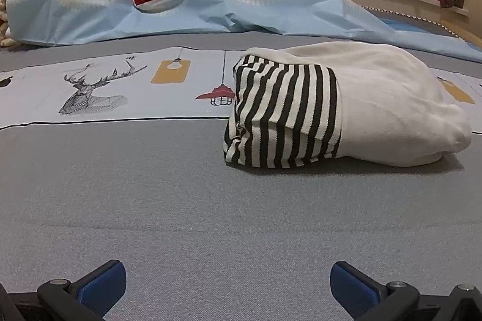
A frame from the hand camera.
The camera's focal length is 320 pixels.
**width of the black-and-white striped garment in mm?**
120 millimeters

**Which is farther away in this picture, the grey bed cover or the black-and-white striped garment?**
the black-and-white striped garment

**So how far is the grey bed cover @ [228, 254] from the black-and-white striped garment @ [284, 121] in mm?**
149 millimeters

